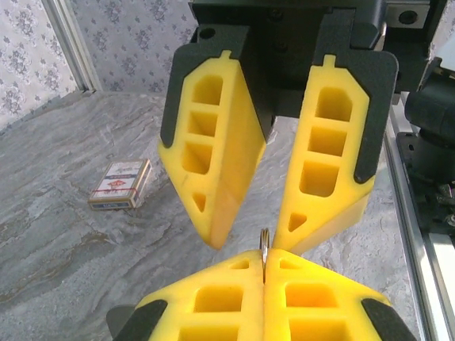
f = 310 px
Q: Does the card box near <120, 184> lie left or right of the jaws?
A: left
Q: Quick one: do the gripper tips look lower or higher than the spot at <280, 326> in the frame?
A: higher
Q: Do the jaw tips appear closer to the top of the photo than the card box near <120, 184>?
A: no
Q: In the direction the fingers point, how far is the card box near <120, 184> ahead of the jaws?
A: ~29.1cm
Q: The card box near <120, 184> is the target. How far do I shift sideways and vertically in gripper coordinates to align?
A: 19.1cm to the left and 15.1cm down
